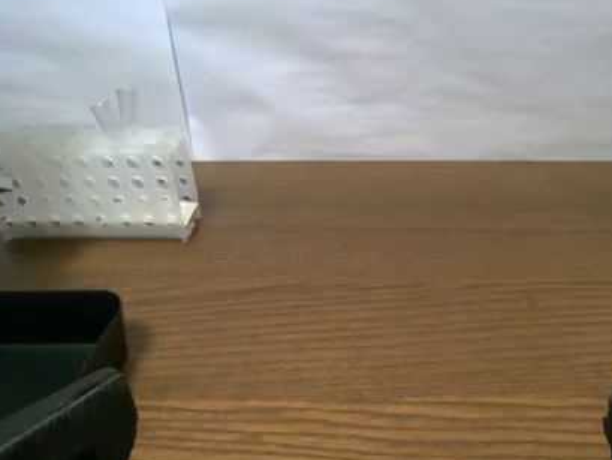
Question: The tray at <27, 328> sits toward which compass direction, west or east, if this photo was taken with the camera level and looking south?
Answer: East

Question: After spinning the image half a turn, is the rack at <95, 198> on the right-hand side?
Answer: Yes

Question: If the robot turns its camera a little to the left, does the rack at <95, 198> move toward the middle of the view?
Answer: Yes

